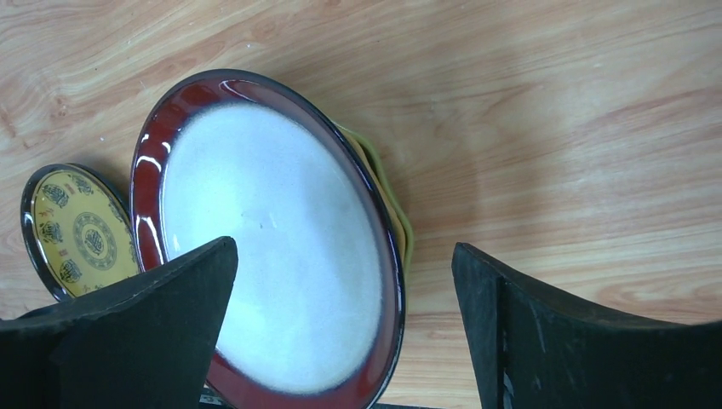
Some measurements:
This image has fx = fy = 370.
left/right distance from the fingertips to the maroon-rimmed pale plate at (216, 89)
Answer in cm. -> Left: 6.5 cm
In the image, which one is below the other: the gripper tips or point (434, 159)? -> The gripper tips
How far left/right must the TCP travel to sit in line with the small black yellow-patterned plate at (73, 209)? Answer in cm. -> Left: 25.1 cm
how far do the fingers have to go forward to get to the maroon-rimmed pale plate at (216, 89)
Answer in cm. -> 7.9 cm
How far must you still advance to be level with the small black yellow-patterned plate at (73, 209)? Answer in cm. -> 12.2 cm
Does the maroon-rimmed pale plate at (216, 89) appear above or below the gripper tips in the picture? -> Above
